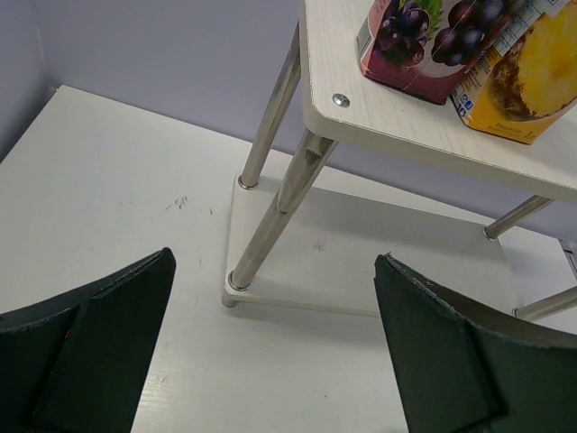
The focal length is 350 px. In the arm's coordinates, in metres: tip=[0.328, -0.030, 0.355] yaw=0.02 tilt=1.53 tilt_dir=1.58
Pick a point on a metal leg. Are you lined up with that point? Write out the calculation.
Metal leg: pixel (289, 76)
Where the gripper would land if lowered straight down: (183, 398)
Error right in the picture ≈ 0.030 m
Error up in the picture ≈ 0.274 m
Picture right, in the arm's axes = (cos(yaw), sin(yaw)) = (cos(0.02), sin(0.02)) = (1.000, 0.020)
Picture up, in the arm's axes = (-sin(yaw), cos(yaw)) = (-0.020, 1.000)
Move = error right × picture right + error up × picture up = 0.030 × (1.000, 0.020) + 0.274 × (-0.020, 1.000) = (0.025, 0.275) m
Target = tip + move = (0.328, -0.030) + (0.025, 0.275) = (0.353, 0.245) m
Length of the move = √(0.025² + 0.275²) = 0.276 m
Lined up (within 0.02 m)? 0.276 ≥ 0.02, so no
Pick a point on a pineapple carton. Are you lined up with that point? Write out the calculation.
Pineapple carton: pixel (519, 89)
Where the gripper would land if lowered straight down: (183, 398)
Error right in the picture ≈ 0.150 m
Error up in the picture ≈ 0.134 m
Picture right, in the arm's axes = (cos(yaw), sin(yaw)) = (cos(0.02), sin(0.02)) = (1.000, 0.020)
Picture up, in the arm's axes = (-sin(yaw), cos(yaw)) = (-0.020, 1.000)
Move = error right × picture right + error up × picture up = 0.150 × (1.000, 0.020) + 0.134 × (-0.020, 1.000) = (0.147, 0.137) m
Target = tip + move = (0.328, -0.030) + (0.147, 0.137) = (0.475, 0.107) m
Length of the move = √(0.147² + 0.137²) = 0.201 m
Lined up (within 0.02 m)? 0.201 ≥ 0.02, so no
